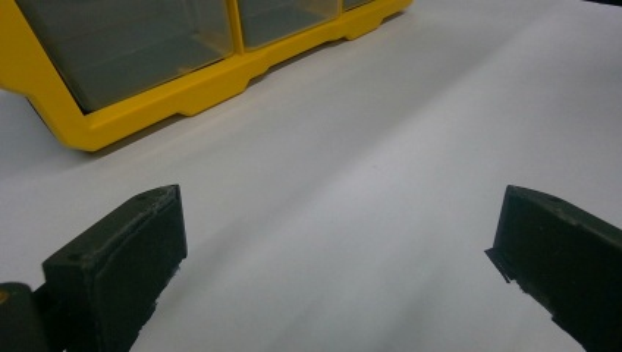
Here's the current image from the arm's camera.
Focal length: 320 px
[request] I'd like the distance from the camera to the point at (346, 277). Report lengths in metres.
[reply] ~0.152 metres.
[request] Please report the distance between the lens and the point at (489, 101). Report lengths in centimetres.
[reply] ~25.8 centimetres.
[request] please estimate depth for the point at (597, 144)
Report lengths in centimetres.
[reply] ~22.0 centimetres.
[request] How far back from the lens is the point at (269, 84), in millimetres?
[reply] ~273 millimetres.
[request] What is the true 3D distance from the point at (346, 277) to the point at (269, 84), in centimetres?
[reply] ~18.3 centimetres.
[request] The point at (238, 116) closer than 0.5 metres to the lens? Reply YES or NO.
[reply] YES.
